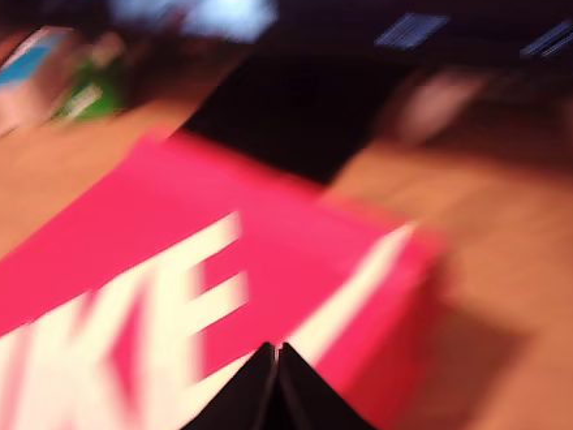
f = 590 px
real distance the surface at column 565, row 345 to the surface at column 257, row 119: 33.5 cm
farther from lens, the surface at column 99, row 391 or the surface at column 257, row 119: the surface at column 257, row 119
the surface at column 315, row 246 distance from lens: 29.4 cm
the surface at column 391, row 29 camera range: 35.9 cm
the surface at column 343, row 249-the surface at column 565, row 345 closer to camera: the surface at column 343, row 249
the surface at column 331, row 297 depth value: 27.2 cm
